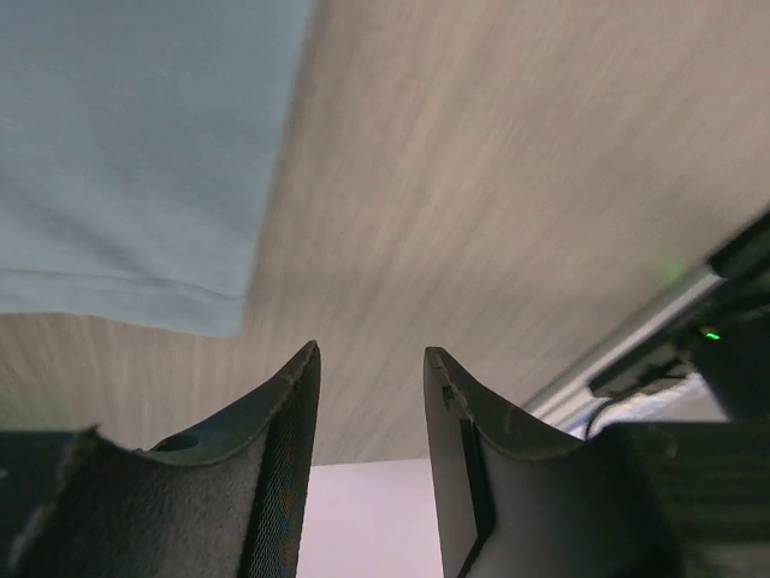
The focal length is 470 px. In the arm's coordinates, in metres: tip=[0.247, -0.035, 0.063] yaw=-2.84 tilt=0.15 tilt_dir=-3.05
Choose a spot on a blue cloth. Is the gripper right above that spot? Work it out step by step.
Blue cloth: at (142, 108)
Going straight down, the gripper lands at: (356, 235)
Offset right in the image ≈ -0.056 m
Offset up in the image ≈ 0.059 m
Image right, in the arm's axes = (cos(yaw), sin(yaw)) = (cos(-2.84), sin(-2.84)) = (-0.955, -0.297)
Image up, in the arm's axes = (-sin(yaw), cos(yaw)) = (0.297, -0.955)
Move = offset right × image right + offset up × image up = -0.056 × (-0.955, -0.297) + 0.059 × (0.297, -0.955) = (0.071, -0.040) m
New position = tip + move = (0.247, -0.035) + (0.071, -0.040) = (0.318, -0.075) m
Distance to move = √(0.071² + (-0.040)²) = 0.081 m
Lined up (within 0.02 m)? 0.081 ≥ 0.02, so no
